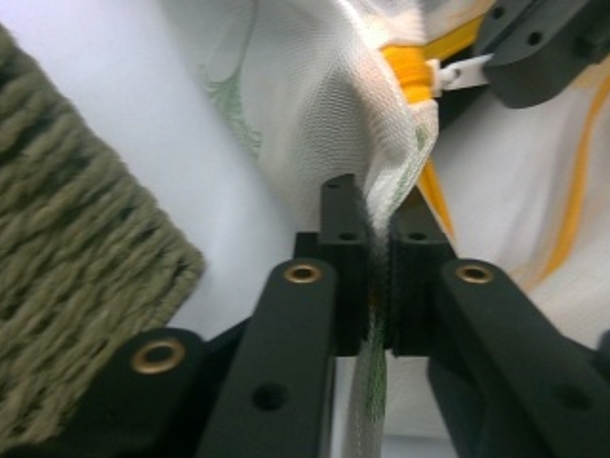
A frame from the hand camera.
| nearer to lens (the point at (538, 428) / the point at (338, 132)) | the point at (538, 428) |
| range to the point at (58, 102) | 2.9 in |
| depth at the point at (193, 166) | 6.3 in |
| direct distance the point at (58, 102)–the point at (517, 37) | 3.9 in |
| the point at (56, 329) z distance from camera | 3.9 in |
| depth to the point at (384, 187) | 3.6 in |
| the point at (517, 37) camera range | 3.7 in |
